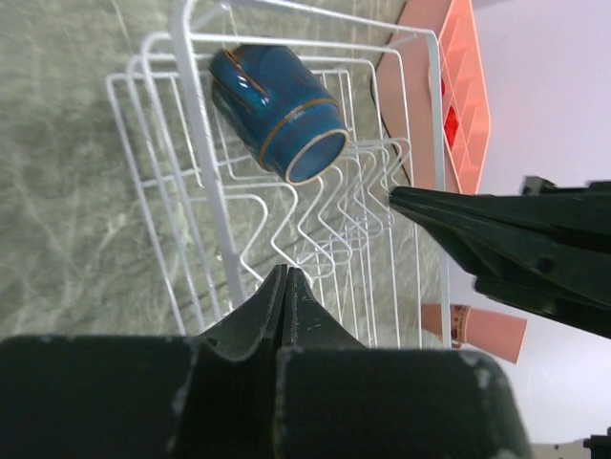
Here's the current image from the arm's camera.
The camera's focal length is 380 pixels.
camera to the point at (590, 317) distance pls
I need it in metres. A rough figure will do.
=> 0.18
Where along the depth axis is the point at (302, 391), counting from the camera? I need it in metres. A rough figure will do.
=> 0.03
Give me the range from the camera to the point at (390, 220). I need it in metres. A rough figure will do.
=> 0.57
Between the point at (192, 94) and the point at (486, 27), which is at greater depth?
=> point at (486, 27)
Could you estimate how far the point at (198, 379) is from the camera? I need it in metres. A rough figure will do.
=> 0.04
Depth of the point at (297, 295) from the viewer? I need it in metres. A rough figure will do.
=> 0.11
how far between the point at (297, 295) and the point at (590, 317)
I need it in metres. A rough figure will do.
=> 0.16
